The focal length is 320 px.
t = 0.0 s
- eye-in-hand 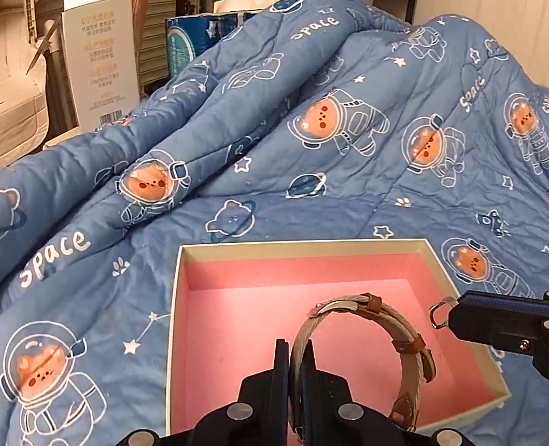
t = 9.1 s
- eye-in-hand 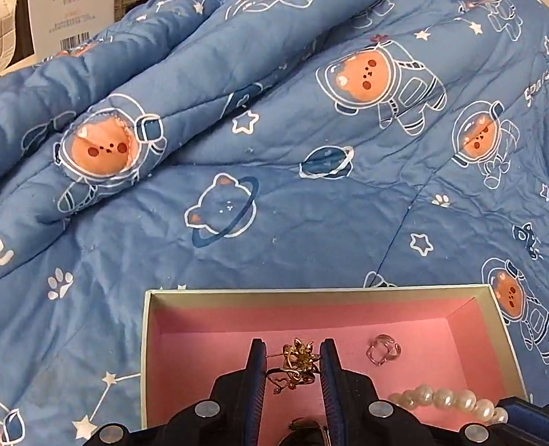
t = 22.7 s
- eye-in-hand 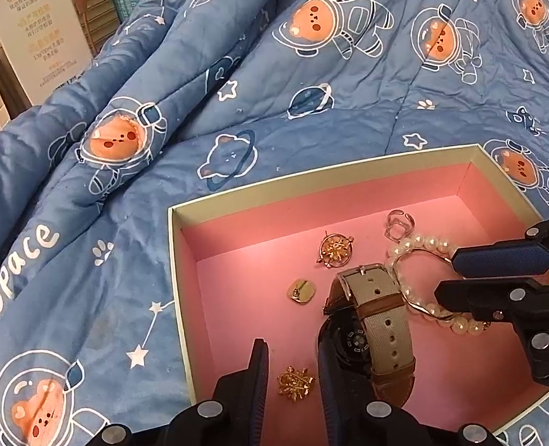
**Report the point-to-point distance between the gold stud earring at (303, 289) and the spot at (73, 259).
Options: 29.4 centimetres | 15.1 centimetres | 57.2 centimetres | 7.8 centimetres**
15.1 centimetres

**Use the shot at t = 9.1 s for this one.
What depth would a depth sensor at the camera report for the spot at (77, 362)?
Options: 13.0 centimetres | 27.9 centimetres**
13.0 centimetres

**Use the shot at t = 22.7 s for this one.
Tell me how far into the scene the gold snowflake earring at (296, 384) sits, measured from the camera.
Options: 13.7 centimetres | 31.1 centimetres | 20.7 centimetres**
13.7 centimetres

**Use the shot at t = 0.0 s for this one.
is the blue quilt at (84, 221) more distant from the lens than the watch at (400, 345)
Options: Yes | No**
Yes

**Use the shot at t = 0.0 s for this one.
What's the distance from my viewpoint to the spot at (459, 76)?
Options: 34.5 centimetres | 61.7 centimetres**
34.5 centimetres

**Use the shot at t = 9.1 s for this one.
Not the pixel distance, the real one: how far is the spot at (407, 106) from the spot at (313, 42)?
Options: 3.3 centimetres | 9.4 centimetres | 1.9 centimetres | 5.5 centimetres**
9.4 centimetres

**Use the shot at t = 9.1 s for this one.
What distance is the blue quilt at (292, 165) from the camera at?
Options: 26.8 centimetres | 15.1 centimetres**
26.8 centimetres

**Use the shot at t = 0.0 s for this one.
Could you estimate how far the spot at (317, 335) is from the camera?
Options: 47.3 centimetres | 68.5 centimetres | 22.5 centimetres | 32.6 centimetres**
22.5 centimetres

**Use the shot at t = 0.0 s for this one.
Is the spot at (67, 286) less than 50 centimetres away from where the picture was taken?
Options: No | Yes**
Yes

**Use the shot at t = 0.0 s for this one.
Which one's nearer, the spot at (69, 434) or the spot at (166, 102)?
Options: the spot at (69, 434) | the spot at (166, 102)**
the spot at (69, 434)

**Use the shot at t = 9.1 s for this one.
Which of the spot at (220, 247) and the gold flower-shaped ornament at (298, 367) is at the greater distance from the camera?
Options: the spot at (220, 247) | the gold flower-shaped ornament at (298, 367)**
the spot at (220, 247)

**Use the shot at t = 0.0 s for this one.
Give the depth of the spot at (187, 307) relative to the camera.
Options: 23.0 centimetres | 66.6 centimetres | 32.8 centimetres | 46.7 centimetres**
23.0 centimetres

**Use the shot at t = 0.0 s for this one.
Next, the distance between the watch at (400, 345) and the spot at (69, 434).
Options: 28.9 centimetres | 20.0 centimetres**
20.0 centimetres

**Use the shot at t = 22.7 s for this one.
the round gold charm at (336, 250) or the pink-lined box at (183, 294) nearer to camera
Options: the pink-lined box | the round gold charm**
the pink-lined box

